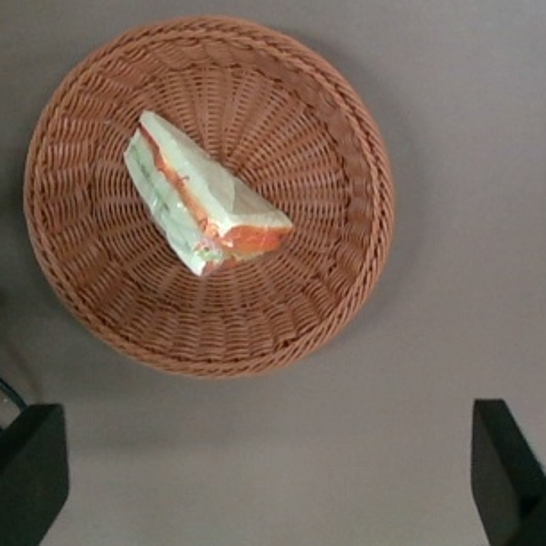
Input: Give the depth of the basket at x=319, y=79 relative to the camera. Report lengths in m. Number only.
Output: 0.533
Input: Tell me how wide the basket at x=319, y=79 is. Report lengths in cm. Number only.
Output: 29.3
